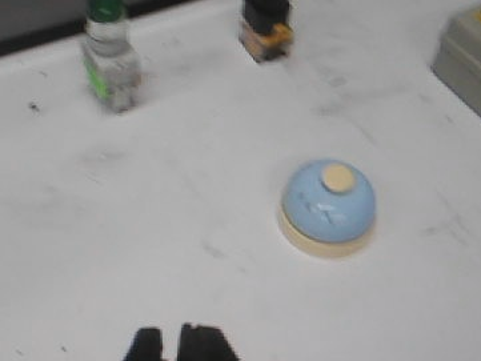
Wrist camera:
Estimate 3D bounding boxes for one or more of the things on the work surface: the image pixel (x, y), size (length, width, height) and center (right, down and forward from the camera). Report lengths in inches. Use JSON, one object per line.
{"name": "blue round button", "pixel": [328, 200], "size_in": [2.2, 1.6, 1.7], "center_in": [2.1, 0.8, 16.4]}

